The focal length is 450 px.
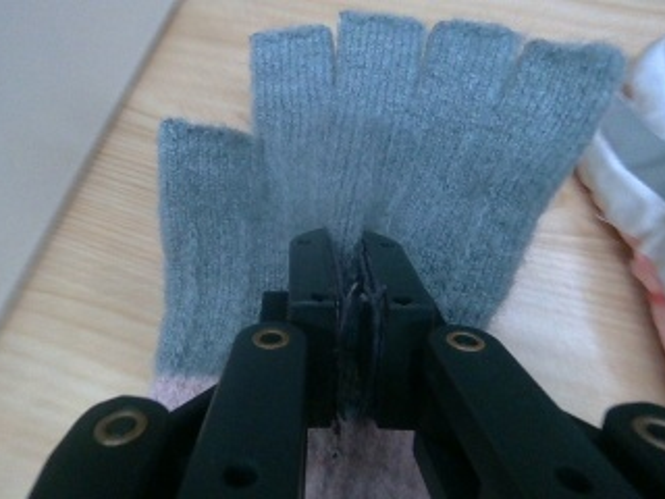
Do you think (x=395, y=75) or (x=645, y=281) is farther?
(x=645, y=281)

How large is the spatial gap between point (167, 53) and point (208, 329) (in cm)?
15.5

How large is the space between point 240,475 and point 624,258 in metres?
0.18

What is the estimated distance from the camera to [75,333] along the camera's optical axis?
0.16m

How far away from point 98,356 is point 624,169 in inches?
7.90

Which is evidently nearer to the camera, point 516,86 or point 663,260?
point 516,86

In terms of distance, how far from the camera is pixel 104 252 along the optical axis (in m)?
0.17

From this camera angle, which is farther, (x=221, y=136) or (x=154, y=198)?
(x=154, y=198)

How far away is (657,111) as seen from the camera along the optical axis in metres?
0.18

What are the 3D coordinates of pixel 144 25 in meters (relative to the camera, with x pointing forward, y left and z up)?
(0.199, 0.086, 0.102)

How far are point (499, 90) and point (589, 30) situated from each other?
15.7 cm

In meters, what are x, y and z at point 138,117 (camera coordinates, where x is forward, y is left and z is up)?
(0.199, 0.089, 0.060)

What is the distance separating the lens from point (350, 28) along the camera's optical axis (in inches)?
4.22

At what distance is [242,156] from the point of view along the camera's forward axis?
0.11 m

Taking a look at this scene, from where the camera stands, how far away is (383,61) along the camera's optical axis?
10.6cm

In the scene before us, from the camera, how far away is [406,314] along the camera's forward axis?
0.08m

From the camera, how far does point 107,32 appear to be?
0.576 ft

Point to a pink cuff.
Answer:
(368, 466)
